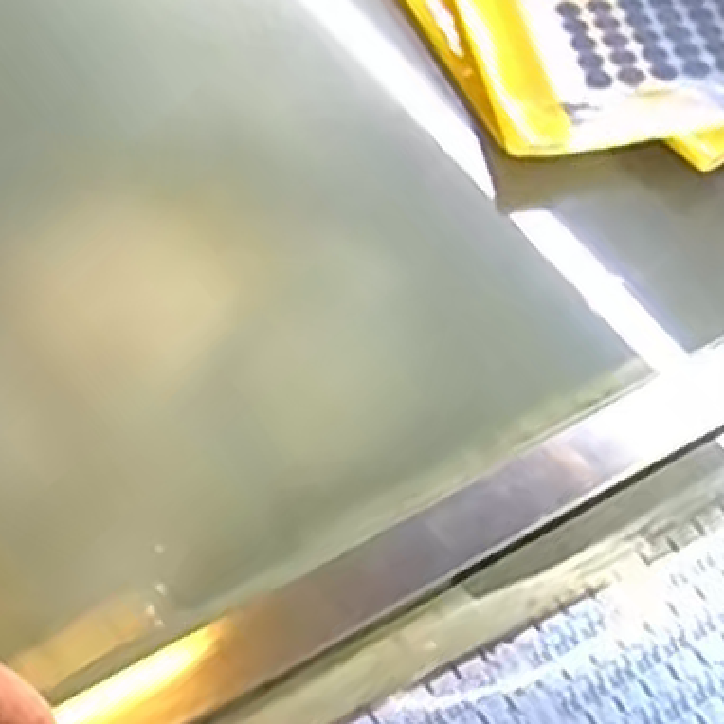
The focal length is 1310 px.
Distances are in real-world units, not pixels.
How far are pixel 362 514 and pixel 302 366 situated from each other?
0.280 feet

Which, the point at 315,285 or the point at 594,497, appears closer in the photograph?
the point at 594,497

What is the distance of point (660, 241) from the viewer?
58.9 centimetres

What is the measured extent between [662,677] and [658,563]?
0.036m

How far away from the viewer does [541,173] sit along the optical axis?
60.6 centimetres

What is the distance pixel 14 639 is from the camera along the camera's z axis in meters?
0.456

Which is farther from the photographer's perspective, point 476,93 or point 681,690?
point 476,93

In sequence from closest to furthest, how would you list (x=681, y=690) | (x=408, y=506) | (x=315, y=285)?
1. (x=681, y=690)
2. (x=408, y=506)
3. (x=315, y=285)

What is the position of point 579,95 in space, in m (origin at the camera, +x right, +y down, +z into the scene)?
(0.098, -0.120, 0.600)

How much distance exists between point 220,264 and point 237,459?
0.106 meters

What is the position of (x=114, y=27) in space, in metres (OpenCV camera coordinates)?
(-0.123, -0.166, 0.660)

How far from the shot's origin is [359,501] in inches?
19.60

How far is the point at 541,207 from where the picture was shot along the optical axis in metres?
0.602

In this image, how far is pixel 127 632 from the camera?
0.456 m

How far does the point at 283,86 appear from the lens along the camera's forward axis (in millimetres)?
639

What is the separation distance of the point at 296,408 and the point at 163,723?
0.150 metres

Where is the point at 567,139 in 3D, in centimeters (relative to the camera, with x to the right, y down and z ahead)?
(9.1, -9.8, 58.4)

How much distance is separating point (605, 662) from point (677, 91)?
0.970ft

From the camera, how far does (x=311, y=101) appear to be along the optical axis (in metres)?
0.634

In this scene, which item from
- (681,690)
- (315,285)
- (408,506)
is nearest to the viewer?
(681,690)

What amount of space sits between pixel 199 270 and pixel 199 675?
0.205m

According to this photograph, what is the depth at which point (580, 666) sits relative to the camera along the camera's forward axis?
414 mm
